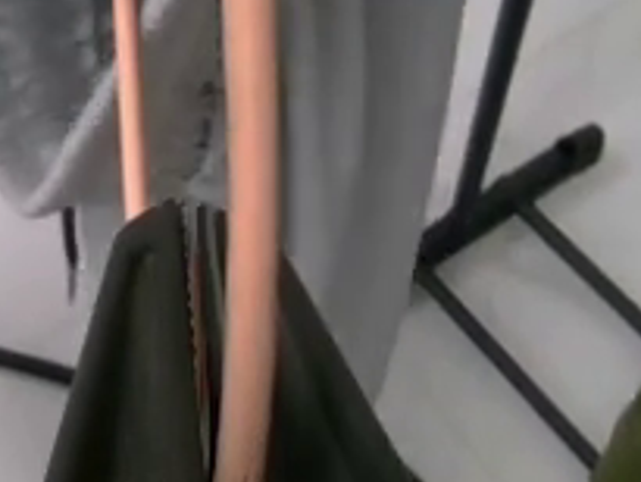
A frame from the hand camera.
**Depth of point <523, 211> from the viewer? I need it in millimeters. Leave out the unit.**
1220

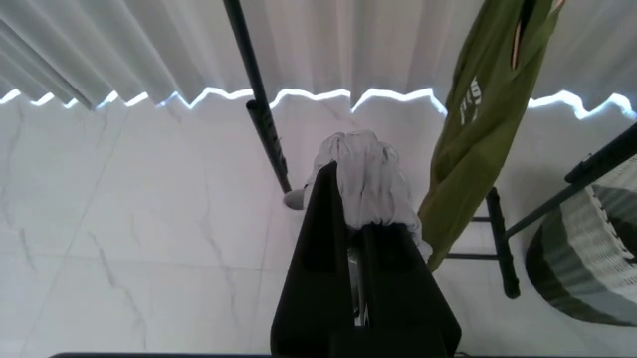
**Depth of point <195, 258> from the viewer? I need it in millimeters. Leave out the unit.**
1234

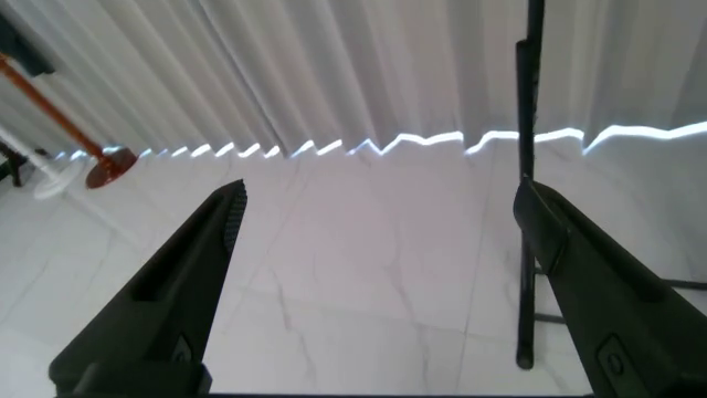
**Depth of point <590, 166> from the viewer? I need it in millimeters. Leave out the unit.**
1241

